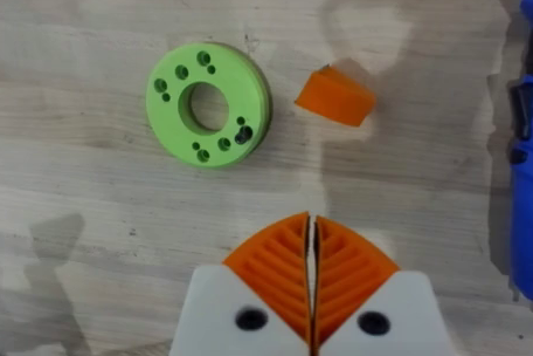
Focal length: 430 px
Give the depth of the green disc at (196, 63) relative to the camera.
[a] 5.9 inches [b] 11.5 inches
[b] 11.5 inches
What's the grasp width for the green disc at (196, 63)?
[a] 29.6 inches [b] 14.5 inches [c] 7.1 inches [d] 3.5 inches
[d] 3.5 inches
